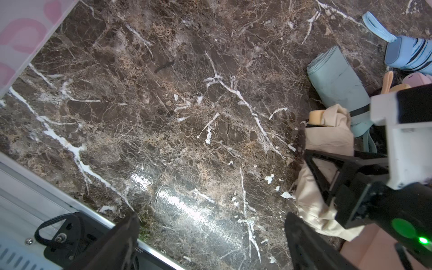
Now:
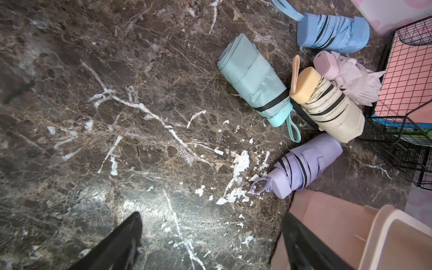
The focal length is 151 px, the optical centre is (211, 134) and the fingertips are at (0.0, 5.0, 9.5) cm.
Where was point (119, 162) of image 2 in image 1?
[213, 133]
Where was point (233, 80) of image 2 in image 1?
[320, 85]
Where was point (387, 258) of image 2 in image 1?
out of view
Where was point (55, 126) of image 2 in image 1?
[179, 95]
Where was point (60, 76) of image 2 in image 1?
[190, 60]
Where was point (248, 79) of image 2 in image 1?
[336, 86]
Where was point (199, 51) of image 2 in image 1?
[291, 57]
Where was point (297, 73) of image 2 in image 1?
[388, 89]
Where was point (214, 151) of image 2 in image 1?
[288, 146]
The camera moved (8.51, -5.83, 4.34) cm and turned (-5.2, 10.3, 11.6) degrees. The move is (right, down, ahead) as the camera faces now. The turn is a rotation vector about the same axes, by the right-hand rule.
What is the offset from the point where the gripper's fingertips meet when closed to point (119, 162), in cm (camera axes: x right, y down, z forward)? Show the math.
In image 1: (213, 133)
Lens distortion: small
Without the rotation = (213, 133) rotated by (5.2, -10.3, -11.6) degrees = (184, 122)
Parallax in x = 184 - 119 = 65 px
Pixels from centre = 184 - 211 = -27 px
Depth = (focal length * move right - pixels from centre * move ahead) / parallax = (151 * 8.51 - (-27) * 4.34) / 65 = (1285.01 - (-117.18)) / 65 = 1402.19 / 65 = 21.6 cm
Right of the camera: about -13.0 cm
Down from the camera: about 3.7 cm
From the fingertips = (right, down, depth) - fingertips = (-13.0, 3.7, 21.6) - (0.0, 5.0, 9.5) = (-13.0, -1.3, 12.1) cm
Would the fingertips close on that exact spot? no
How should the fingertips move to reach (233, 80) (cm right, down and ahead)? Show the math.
In image 1: (320, 85)
Lens distortion: small
Without the rotation = (320, 85) rotated by (5.2, -10.3, -11.6) degrees = (274, 58)
Parallax in x = 274 - 233 = 41 px
Pixels from centre = 274 - 211 = 63 px
Depth = (focal length * move right - pixels from centre * move ahead) / parallax = (151 * 8.51 - 63 * 4.34) / 41 = (1285.01 - 273.42) / 41 = 1011.59 / 41 = 24.7 cm
Right of the camera: about 3.7 cm
Down from the camera: about -8.3 cm
From the fingertips = (right, down, depth) - fingertips = (3.7, -8.3, 24.7) - (0.0, 5.0, 9.5) = (3.7, -13.3, 15.2) cm
Would the fingertips close on that exact spot? no
